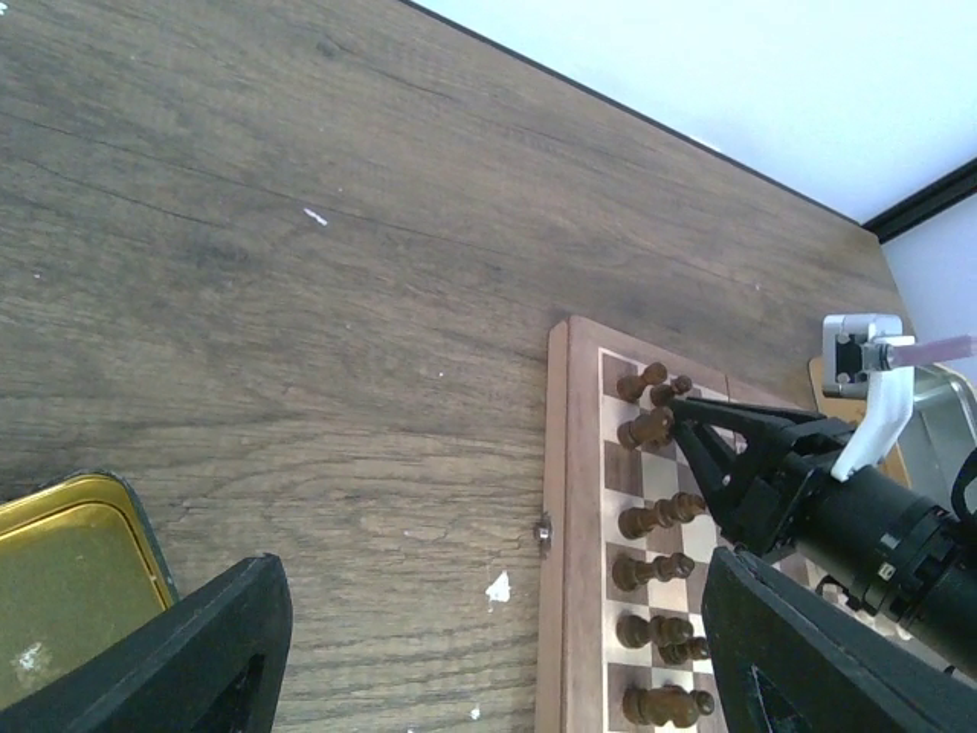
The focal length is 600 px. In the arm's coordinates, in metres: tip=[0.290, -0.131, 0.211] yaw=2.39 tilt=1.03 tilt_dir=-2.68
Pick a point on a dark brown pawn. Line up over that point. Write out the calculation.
Dark brown pawn: pixel (629, 573)
Spot straight below the gripper: (258, 655)
Offset right in the image ≈ 0.178 m
Offset up in the image ≈ 0.043 m
Image right, in the arm's axes = (cos(yaw), sin(yaw)) = (cos(2.39), sin(2.39)) = (-0.731, 0.683)
Image up, in the arm's axes = (-sin(yaw), cos(yaw)) = (-0.683, -0.731)
Move = offset right × image right + offset up × image up = 0.178 × (-0.731, 0.683) + 0.043 × (-0.683, -0.731) = (-0.159, 0.090) m
Goal = tip + move = (0.290, -0.131) + (-0.159, 0.090) = (0.131, -0.041) m
Distance to move = √((-0.159)² + 0.090²) = 0.183 m
Lined up before moving (within 0.02 m)? 0.183 ≥ 0.02, so no
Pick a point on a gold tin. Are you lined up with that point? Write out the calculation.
Gold tin: pixel (86, 579)
Spot straight below the gripper: (258, 655)
Offset right in the image ≈ -0.069 m
Offset up in the image ≈ 0.026 m
Image right, in the arm's axes = (cos(yaw), sin(yaw)) = (cos(2.39), sin(2.39)) = (-0.731, 0.683)
Image up, in the arm's axes = (-sin(yaw), cos(yaw)) = (-0.683, -0.731)
Move = offset right × image right + offset up × image up = -0.069 × (-0.731, 0.683) + 0.026 × (-0.683, -0.731) = (0.033, -0.066) m
Goal = tip + move = (0.290, -0.131) + (0.033, -0.066) = (0.323, -0.197) m
Distance to move = √(0.033² + (-0.066)²) = 0.074 m
Lined up (within 0.02 m)? 0.074 ≥ 0.02, so no
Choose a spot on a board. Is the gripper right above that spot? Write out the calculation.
Board: pixel (596, 480)
Spot straight below the gripper: (258, 655)
Offset right in the image ≈ 0.167 m
Offset up in the image ≈ 0.095 m
Image right, in the arm's axes = (cos(yaw), sin(yaw)) = (cos(2.39), sin(2.39)) = (-0.731, 0.683)
Image up, in the arm's axes = (-sin(yaw), cos(yaw)) = (-0.683, -0.731)
Move = offset right × image right + offset up × image up = 0.167 × (-0.731, 0.683) + 0.095 × (-0.683, -0.731) = (-0.187, 0.045) m
Goal = tip + move = (0.290, -0.131) + (-0.187, 0.045) = (0.103, -0.086) m
Distance to move = √((-0.187)² + 0.045²) = 0.192 m
Lined up (within 0.02 m)? 0.192 ≥ 0.02, so no
